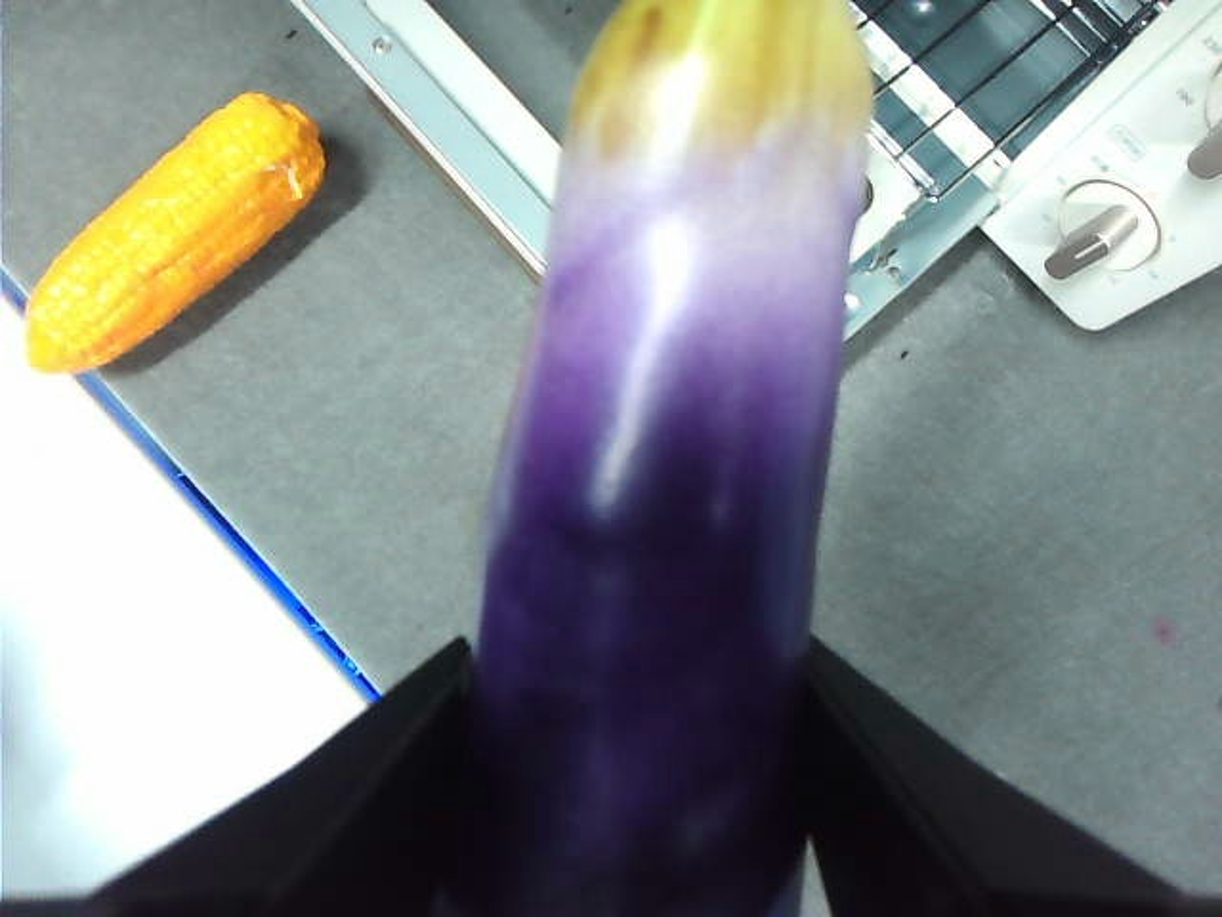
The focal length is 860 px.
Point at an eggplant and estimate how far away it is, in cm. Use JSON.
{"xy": [669, 419], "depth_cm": 8.8}
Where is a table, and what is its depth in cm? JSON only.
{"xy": [993, 574], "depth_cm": 36.3}
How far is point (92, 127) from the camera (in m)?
0.36
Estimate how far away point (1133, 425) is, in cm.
38.2
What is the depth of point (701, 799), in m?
0.09
